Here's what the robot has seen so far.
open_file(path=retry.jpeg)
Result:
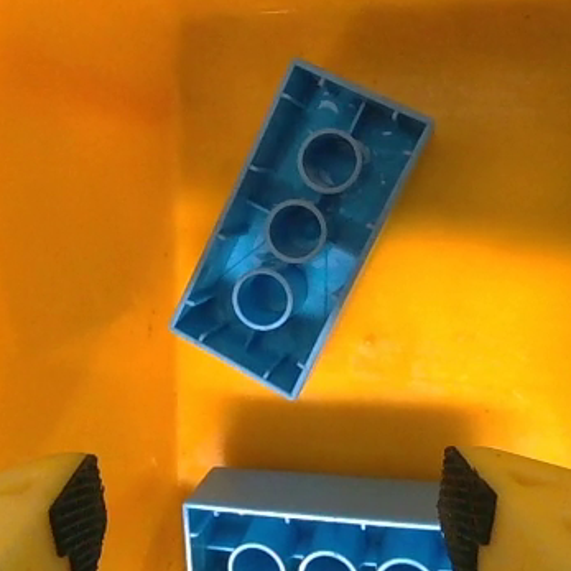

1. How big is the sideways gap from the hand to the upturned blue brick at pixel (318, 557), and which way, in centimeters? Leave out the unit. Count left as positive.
-1.0
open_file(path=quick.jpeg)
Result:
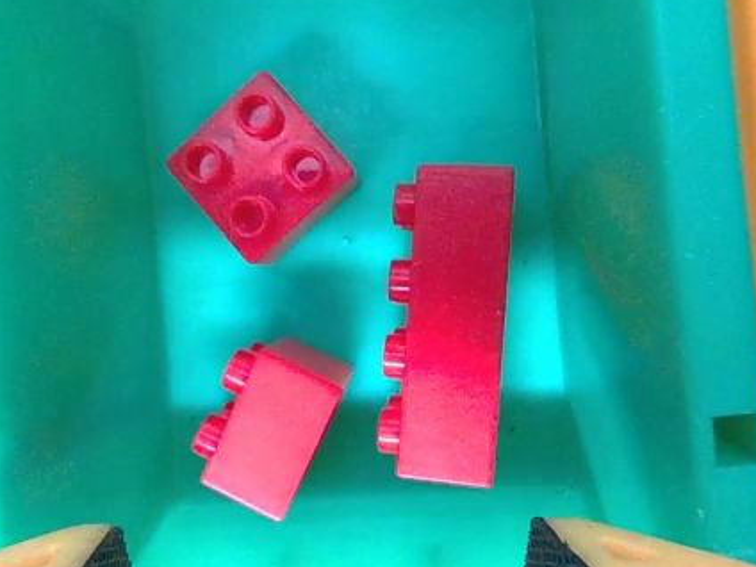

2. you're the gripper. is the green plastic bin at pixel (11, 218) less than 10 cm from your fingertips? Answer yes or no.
yes
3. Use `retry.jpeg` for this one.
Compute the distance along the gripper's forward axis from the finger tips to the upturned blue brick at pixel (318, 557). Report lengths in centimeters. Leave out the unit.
2.4
